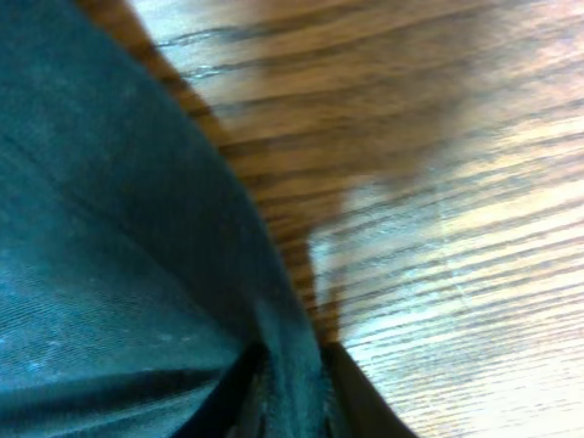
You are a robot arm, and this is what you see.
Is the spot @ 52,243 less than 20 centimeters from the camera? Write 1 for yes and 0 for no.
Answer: 1
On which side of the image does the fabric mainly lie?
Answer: The left side.
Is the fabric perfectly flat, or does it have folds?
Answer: The fabric has visible folds, particularly towards the bottom of the image.
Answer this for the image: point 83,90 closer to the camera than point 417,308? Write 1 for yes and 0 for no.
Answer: 1
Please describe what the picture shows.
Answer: The picture shows a close, somewhat blurred view of dark bluish-green cloth lying on a brown wood-grain surface with bright reflections, with dark gripper tips at the bottom edge.
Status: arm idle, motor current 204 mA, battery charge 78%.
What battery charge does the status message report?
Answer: The reported battery charge is 78%.
